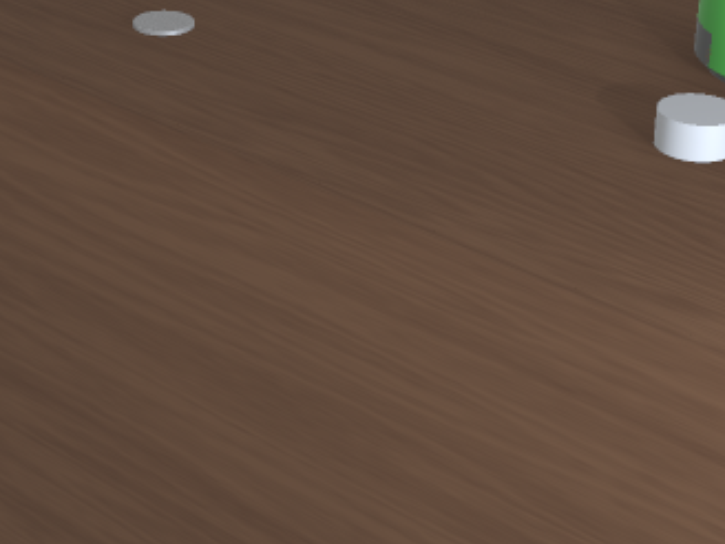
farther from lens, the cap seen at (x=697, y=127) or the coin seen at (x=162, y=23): coin
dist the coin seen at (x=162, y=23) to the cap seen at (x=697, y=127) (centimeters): 23.2
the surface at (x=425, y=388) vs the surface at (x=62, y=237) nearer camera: surface at (x=425, y=388)
